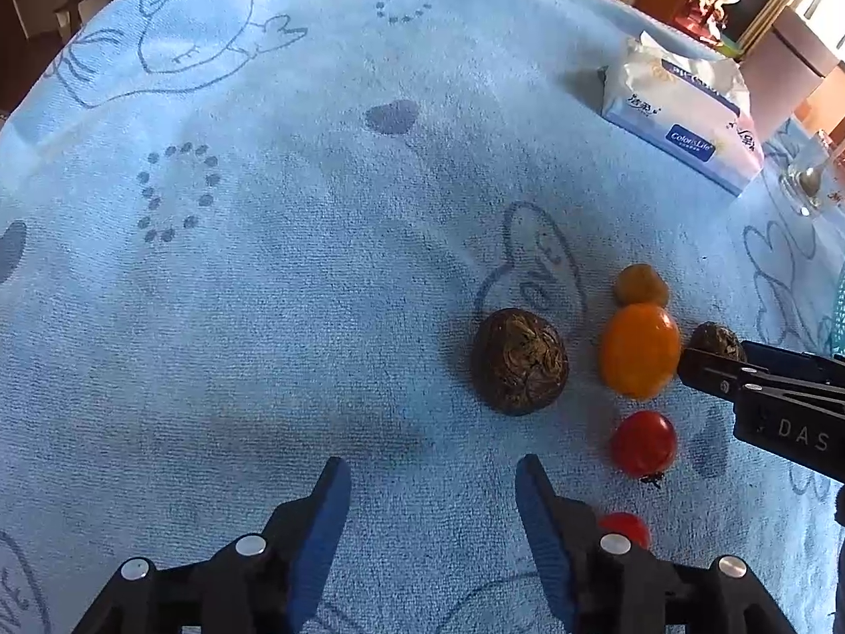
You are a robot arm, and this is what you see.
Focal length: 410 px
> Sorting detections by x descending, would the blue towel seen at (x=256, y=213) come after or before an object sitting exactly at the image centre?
after
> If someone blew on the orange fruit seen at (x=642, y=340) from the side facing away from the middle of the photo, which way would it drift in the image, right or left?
left
